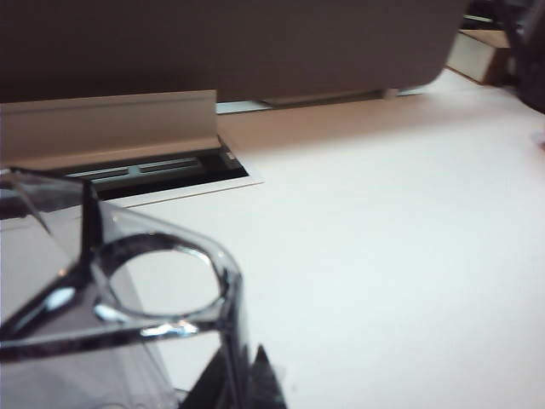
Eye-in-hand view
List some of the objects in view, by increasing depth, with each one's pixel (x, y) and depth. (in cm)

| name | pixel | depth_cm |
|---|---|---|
| gray desk divider panel | [243, 49] | 46.6 |
| cardboard box | [483, 56] | 77.7 |

